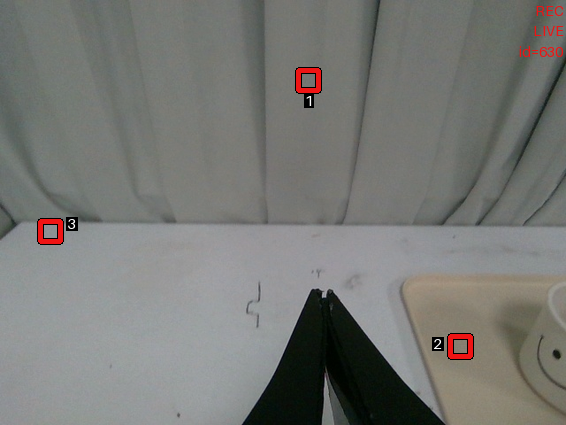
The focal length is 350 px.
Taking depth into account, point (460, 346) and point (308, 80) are 331 millimeters apart.
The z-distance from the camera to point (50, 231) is 550 millimeters.
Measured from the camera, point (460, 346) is 364 millimeters away.
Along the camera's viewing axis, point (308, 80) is 399 millimeters out.
